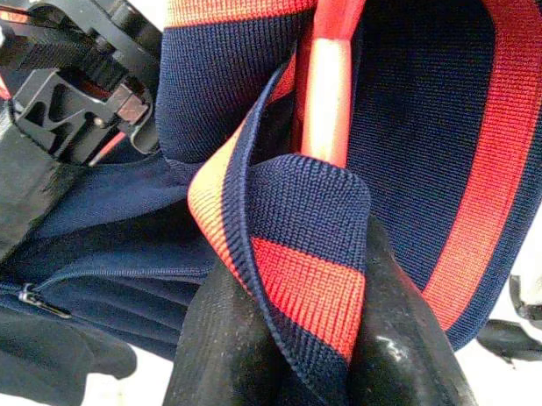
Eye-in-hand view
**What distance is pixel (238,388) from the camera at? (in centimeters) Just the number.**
5

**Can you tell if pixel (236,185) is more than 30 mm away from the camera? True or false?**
true

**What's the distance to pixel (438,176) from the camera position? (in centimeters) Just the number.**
11

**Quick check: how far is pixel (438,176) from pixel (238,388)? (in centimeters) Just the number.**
8

